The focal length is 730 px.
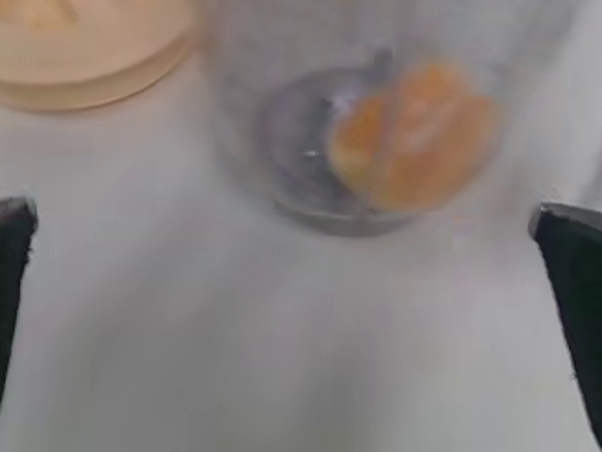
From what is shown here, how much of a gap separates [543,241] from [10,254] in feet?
0.229

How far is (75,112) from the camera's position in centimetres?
30.4

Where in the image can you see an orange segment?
[417,138]

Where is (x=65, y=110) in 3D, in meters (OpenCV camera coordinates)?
(-0.100, -0.049, 0.302)

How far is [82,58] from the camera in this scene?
0.298m

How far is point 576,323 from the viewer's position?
3.74 inches

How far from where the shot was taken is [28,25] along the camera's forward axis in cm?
31.4

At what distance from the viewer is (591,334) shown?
9.1cm

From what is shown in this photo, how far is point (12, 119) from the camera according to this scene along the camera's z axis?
11.82 inches

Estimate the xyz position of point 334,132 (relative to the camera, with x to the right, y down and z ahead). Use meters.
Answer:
(0.010, -0.028, 0.220)

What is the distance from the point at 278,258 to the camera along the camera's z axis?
0.881ft

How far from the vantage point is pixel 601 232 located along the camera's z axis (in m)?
0.089
